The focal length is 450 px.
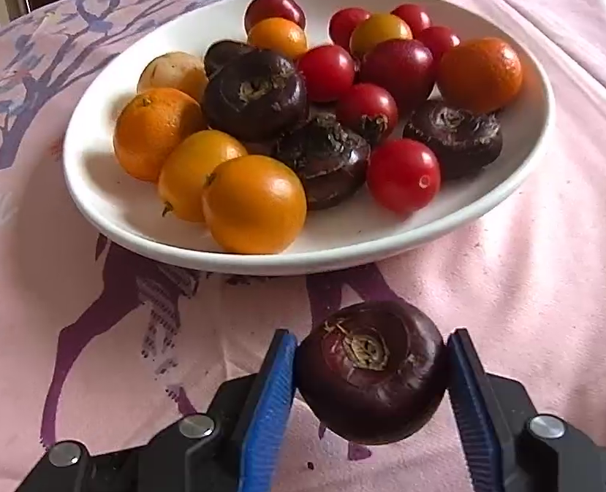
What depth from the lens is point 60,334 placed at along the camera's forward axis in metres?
0.177

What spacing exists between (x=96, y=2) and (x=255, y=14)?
352mm

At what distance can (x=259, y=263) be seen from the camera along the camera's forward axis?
141mm

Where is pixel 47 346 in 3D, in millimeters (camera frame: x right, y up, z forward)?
(-115, -44, 174)

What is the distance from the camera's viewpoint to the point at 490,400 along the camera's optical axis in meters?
0.084

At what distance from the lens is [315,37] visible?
29.3 centimetres

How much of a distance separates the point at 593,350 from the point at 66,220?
0.256 metres

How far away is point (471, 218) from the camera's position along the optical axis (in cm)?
14.3

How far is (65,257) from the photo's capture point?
20.5 centimetres

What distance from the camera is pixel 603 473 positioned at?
0.056 metres

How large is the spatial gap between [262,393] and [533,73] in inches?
8.14

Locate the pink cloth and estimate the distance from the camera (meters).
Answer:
[596,160], 0.198 meters

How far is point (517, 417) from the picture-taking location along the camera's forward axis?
0.079 metres

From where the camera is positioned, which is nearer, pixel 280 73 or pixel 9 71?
pixel 280 73

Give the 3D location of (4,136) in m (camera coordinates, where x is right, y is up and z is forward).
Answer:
(-0.241, 0.082, 0.293)

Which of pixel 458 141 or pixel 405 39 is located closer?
pixel 458 141

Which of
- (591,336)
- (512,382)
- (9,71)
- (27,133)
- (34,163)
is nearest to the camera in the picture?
(512,382)

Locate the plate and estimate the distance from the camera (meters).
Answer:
[121, 204], 0.195 meters

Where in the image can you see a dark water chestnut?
(373, 381)

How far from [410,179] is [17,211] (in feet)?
0.742
